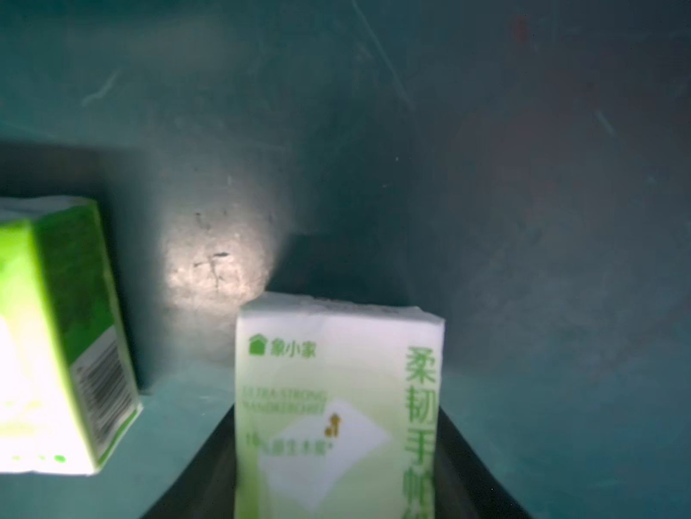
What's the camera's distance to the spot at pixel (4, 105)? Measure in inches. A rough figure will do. roughly 3 in
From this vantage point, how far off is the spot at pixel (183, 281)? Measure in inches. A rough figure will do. roughly 4 in
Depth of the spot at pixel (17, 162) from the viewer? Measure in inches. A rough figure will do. roughly 3 in
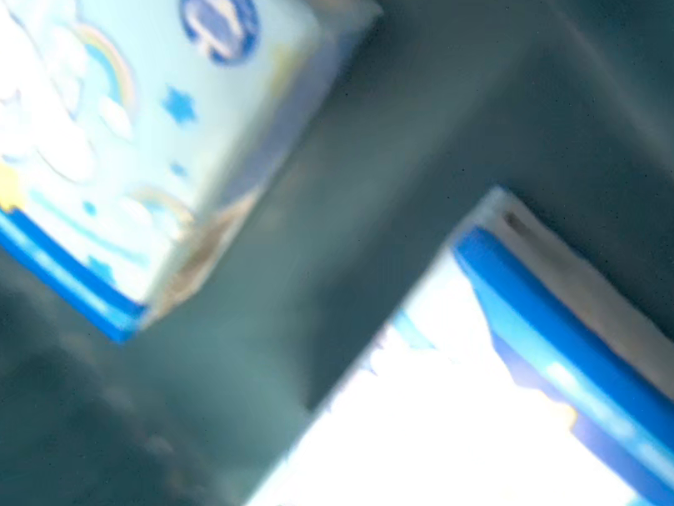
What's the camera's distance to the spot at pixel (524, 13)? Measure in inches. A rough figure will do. roughly 4 in
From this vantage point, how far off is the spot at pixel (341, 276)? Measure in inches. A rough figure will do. roughly 5 in
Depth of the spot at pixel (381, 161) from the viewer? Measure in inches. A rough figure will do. roughly 4 in
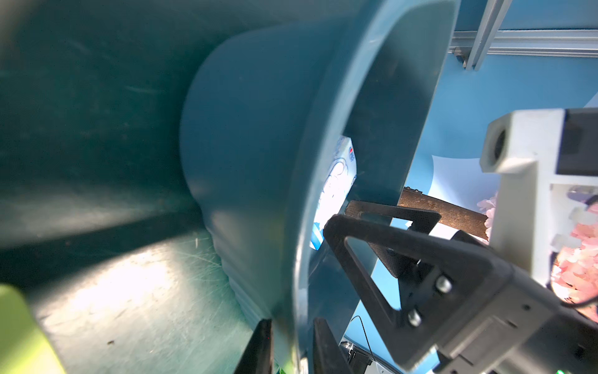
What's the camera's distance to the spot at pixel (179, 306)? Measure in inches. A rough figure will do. roughly 4 in
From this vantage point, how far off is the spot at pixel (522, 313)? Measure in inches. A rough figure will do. roughly 3 in
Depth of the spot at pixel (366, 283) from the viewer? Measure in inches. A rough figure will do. roughly 4 in
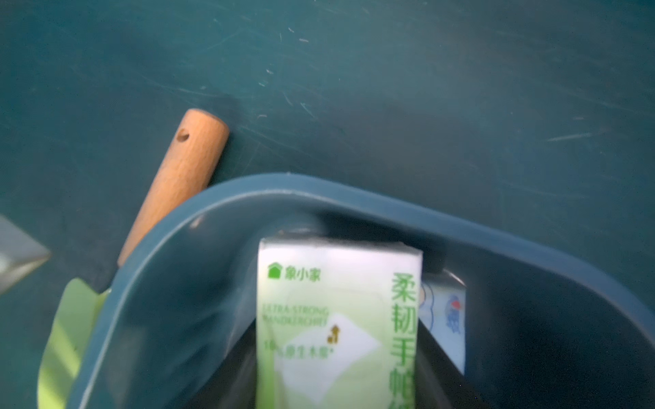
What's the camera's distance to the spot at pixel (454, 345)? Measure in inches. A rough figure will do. roughly 4 in
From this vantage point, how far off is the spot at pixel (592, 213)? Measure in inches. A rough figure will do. roughly 5 in
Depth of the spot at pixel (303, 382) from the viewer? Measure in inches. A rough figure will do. roughly 3 in
